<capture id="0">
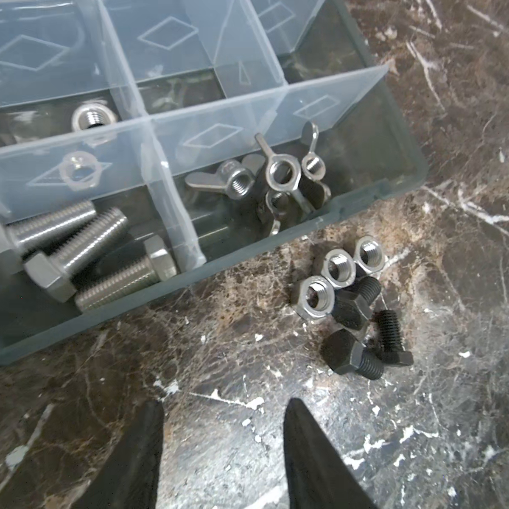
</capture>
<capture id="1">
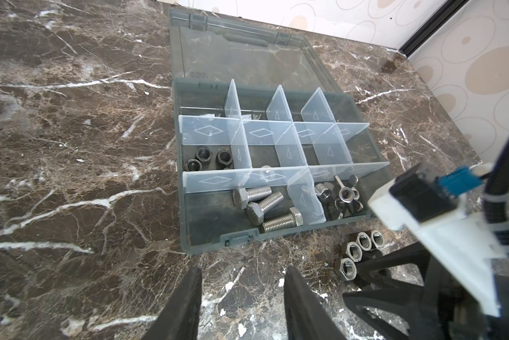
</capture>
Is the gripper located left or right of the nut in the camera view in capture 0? right
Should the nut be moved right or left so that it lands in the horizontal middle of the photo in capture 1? left
